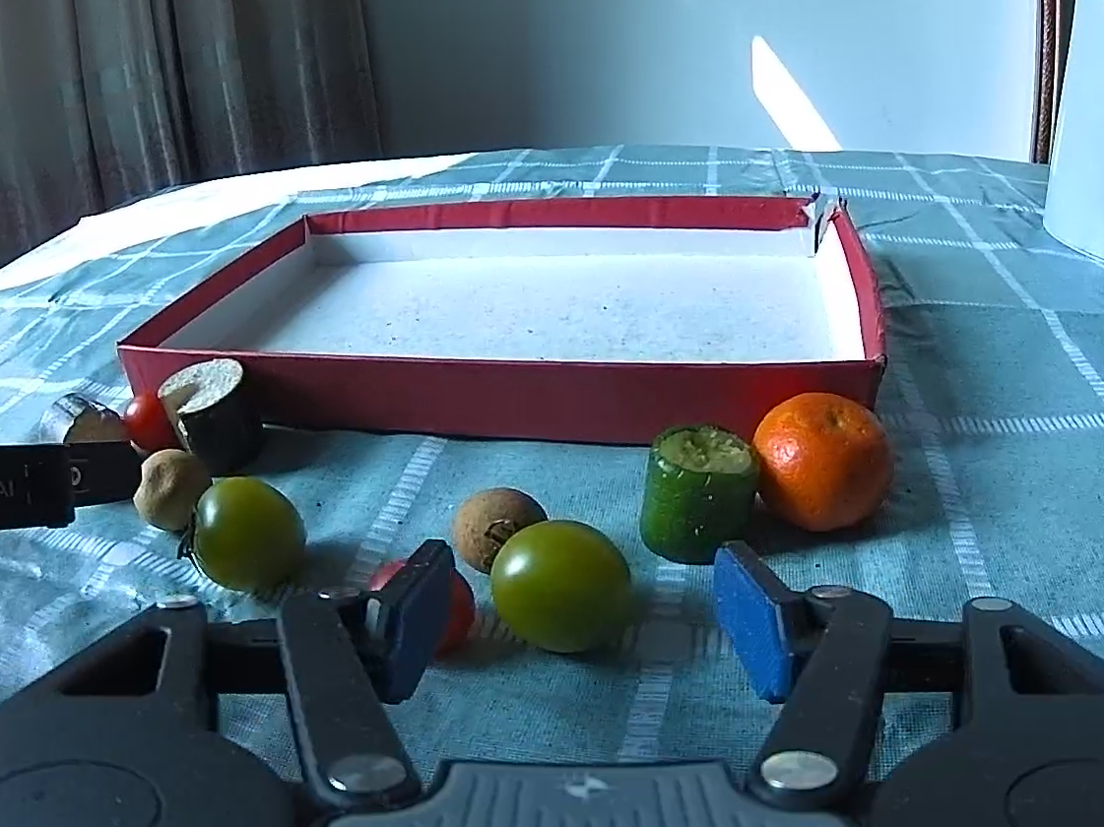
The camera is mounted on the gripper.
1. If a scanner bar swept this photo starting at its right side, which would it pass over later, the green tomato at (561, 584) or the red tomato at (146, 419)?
The red tomato.
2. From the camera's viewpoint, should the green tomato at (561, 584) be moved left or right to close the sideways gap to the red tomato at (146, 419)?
Left.
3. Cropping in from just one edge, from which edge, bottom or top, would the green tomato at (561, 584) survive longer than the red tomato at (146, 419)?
Top.
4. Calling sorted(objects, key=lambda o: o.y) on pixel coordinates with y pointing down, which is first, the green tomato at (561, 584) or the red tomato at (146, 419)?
The red tomato.
